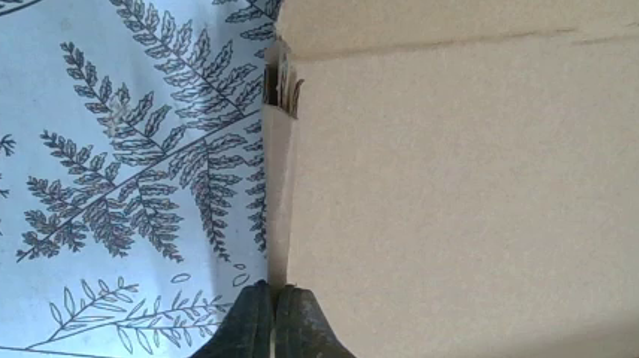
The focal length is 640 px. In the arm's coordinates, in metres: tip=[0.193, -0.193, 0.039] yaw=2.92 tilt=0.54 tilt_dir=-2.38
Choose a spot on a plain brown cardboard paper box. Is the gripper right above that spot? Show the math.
Plain brown cardboard paper box: pixel (575, 35)
Where the gripper would land: (246, 243)
Offset right in the image ≈ 0.094 m
Offset up in the image ≈ 0.053 m
Image right, in the arm's axes = (cos(yaw), sin(yaw)) = (cos(2.92), sin(2.92)) = (-0.976, 0.220)
Image up, in the arm's axes = (-sin(yaw), cos(yaw)) = (-0.220, -0.976)
Move = offset right × image right + offset up × image up = 0.094 × (-0.976, 0.220) + 0.053 × (-0.220, -0.976) = (-0.103, -0.031) m
Goal = tip + move = (0.193, -0.193) + (-0.103, -0.031) = (0.090, -0.224) m
Length of the move = √((-0.103)² + (-0.031)²) = 0.108 m
Lined up (within 0.02 m)? 0.108 ≥ 0.02, so no
